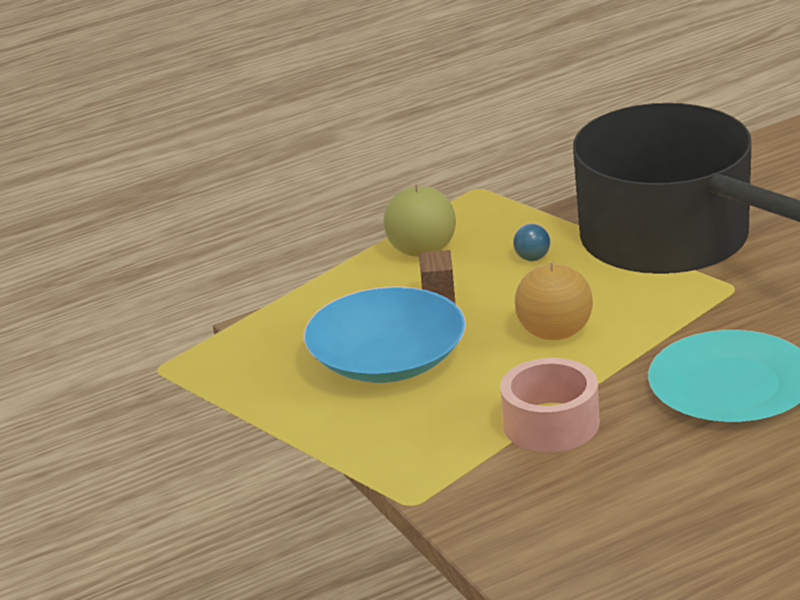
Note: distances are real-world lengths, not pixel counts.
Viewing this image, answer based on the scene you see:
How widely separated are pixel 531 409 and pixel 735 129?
527 mm

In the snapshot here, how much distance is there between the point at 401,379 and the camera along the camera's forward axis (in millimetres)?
2211

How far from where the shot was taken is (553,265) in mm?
2270

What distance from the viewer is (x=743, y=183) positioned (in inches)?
90.07

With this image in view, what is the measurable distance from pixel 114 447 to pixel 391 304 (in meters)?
1.065

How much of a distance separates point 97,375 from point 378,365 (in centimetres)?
128.4

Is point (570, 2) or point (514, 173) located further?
point (570, 2)

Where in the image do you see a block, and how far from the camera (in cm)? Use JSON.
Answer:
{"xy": [437, 273], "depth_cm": 233.1}

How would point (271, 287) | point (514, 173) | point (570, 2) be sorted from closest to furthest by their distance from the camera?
point (271, 287) → point (514, 173) → point (570, 2)

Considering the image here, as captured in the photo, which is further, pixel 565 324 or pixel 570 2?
pixel 570 2

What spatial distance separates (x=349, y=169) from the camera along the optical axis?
13.118ft

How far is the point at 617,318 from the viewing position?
2.310 meters

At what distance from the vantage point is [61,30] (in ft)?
15.344

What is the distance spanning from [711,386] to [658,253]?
0.238 metres

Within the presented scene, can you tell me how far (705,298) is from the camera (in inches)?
91.72

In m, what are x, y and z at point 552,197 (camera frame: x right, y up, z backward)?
(0.274, 0.184, -3.838)

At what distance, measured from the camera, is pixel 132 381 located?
343.4 cm

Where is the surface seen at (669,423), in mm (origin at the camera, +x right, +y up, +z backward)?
(269, -123, -2135)
